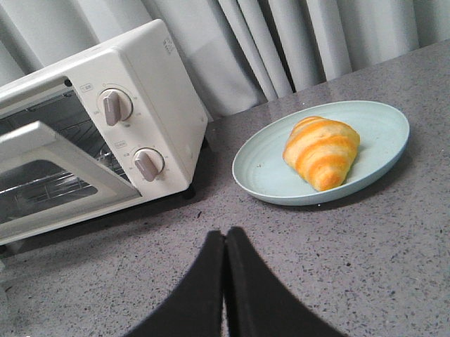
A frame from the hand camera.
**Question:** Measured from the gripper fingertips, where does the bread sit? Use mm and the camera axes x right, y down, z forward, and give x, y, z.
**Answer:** (95, -44, 237)

